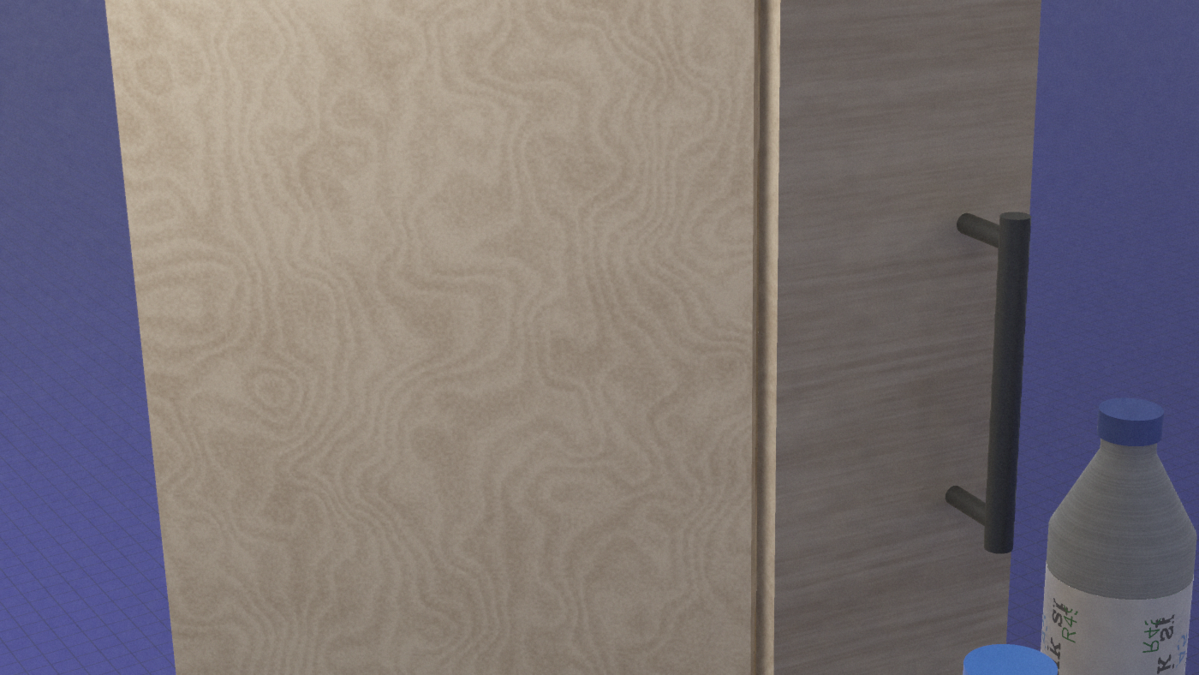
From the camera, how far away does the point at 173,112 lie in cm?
69.3

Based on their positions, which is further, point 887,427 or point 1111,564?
point 1111,564

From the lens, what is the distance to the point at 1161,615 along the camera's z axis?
894mm

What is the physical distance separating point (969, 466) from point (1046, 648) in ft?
0.766

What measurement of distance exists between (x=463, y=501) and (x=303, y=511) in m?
0.065

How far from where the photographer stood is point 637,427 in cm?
70.3

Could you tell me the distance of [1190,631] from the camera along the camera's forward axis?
1.115 metres

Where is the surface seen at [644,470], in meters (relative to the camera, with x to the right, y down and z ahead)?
(0.017, 0.050, 0.709)

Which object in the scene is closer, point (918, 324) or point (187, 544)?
point (918, 324)

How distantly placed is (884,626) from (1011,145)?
0.636 ft

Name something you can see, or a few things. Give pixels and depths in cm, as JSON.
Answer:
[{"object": "bottle", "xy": [1120, 557], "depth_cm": 88.4}]

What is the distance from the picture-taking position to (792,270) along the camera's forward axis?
2.214ft

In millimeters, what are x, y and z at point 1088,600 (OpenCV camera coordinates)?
(233, 125, 898)

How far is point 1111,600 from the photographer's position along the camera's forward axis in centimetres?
89.2

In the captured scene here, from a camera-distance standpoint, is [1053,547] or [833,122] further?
[1053,547]

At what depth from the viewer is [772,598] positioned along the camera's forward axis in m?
0.716

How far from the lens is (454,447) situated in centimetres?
71.8

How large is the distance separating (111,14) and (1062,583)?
0.515 m
